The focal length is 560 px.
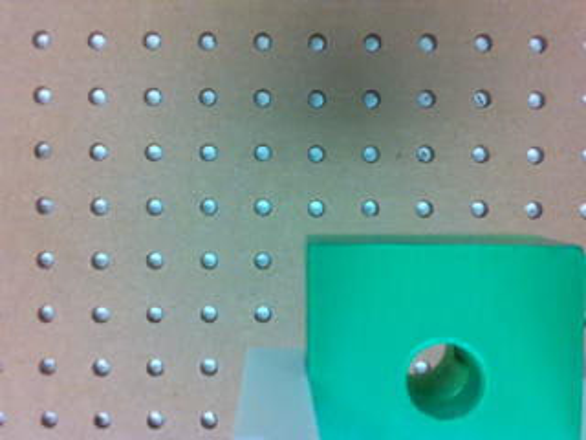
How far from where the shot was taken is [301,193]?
0.262 metres

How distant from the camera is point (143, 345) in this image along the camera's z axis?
0.875 feet

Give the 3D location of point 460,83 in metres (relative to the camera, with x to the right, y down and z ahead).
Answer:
(0.076, -0.062, 0.260)

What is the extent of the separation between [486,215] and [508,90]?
58mm

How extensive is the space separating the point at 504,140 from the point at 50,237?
21.6 centimetres

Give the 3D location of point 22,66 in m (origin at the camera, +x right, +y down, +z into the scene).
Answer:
(-0.125, -0.070, 0.260)

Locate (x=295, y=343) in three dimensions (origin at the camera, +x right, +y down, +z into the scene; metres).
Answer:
(0.001, 0.059, 0.267)

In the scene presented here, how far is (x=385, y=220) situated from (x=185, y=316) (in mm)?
104

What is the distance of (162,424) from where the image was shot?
10.55 inches

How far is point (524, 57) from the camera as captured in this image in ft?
0.852

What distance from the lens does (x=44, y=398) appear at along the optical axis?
0.268 metres

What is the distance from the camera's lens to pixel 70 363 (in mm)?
267

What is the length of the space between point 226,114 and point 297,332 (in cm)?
10.8

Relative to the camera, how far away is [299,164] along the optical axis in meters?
0.262

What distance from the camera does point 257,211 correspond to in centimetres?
26.5

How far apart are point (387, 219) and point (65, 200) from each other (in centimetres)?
15.0

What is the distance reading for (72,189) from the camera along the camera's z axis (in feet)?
0.862

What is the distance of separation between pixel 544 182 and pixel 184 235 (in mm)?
170
